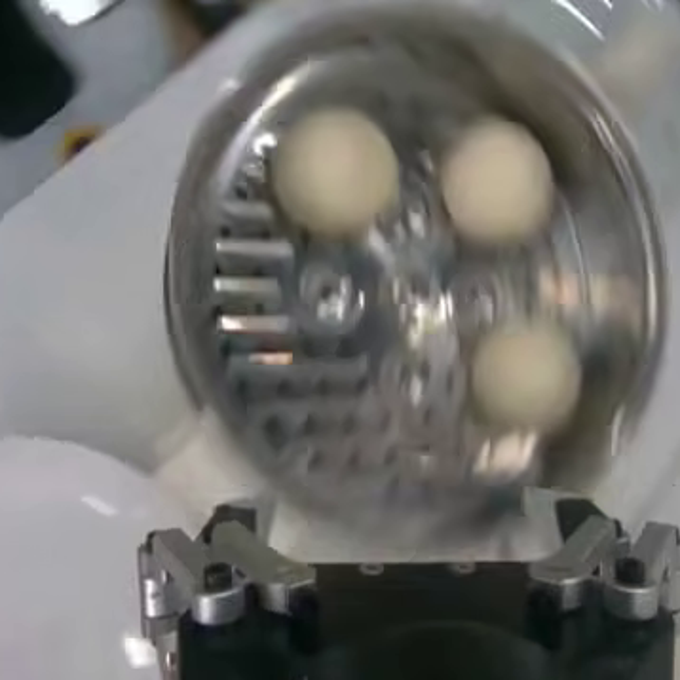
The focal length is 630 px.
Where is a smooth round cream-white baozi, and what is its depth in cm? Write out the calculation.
Position in the image: (333, 160)
Edges: (290, 217), (378, 129)
Span in pixels = sqrt((378 - 290)^2 + (217 - 129)^2) = 124 px
True span: about 7.4 cm
Distance = focal length * true span / span in pixels = 630 * 7.4 / 124 = 37.6 cm
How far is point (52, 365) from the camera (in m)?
0.472
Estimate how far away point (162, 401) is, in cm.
49.4
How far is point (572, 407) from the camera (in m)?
0.401
